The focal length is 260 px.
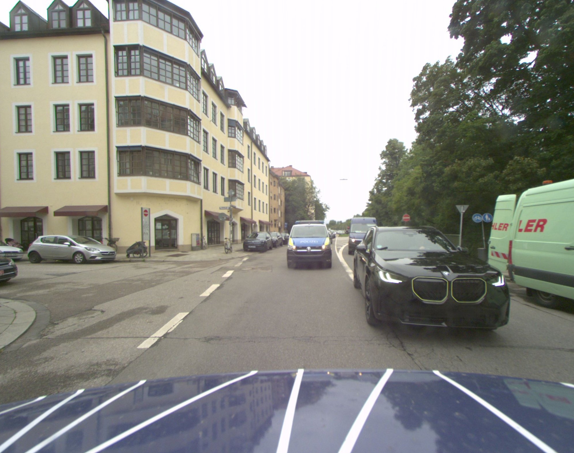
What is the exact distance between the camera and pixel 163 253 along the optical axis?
60.7 feet

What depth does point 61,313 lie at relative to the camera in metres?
5.97

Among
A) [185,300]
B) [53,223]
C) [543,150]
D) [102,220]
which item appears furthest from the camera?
[102,220]

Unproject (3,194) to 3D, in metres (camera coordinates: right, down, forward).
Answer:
(-19.28, -2.11, 19.35)

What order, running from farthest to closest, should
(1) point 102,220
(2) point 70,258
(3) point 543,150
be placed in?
(1) point 102,220
(3) point 543,150
(2) point 70,258

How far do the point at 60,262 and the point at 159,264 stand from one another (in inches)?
183

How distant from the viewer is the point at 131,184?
696 inches

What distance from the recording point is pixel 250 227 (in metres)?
36.9

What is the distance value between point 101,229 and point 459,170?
23456 millimetres

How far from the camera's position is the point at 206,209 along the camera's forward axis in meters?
22.7

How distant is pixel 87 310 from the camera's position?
241 inches

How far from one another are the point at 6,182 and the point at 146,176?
1023 cm

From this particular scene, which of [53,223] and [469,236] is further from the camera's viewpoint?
[469,236]

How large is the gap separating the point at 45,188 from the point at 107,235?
539cm

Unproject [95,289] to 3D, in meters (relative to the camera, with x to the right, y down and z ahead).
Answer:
(-5.80, 1.94, 8.34)

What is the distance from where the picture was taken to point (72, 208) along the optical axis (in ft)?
60.5

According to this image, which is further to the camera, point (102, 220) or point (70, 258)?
point (102, 220)

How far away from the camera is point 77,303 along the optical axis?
21.9ft

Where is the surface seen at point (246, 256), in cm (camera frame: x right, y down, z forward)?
(-266, 213, 1824)

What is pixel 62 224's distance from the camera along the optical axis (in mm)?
18736

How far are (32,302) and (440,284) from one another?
9.25m

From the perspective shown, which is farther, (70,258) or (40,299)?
(70,258)

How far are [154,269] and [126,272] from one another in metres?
1.16
